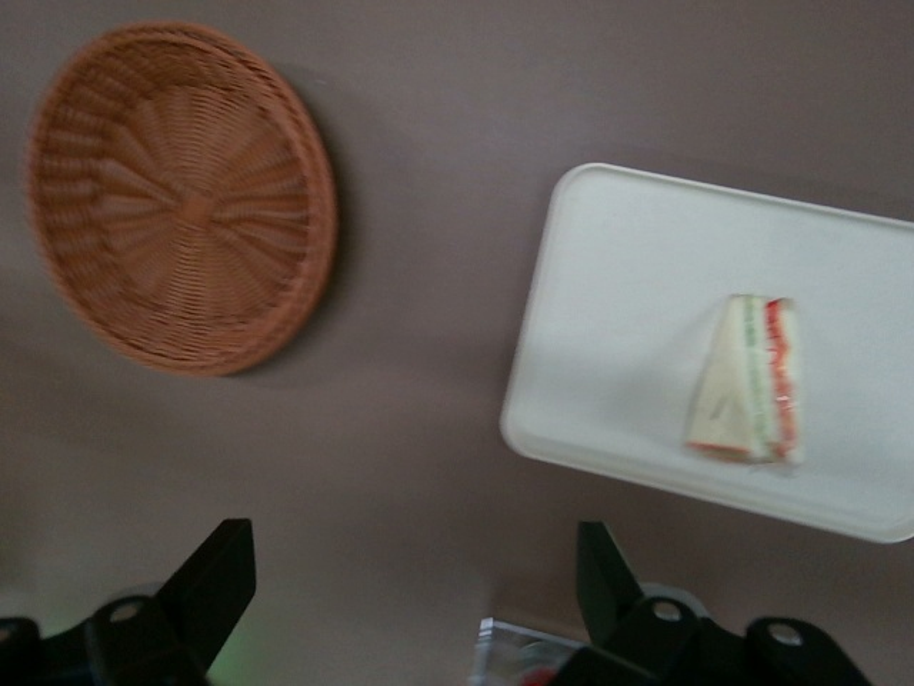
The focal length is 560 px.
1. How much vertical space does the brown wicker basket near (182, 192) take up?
6.0 centimeters
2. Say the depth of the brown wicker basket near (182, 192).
51.4 centimeters
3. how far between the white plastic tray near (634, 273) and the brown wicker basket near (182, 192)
41.9 centimeters
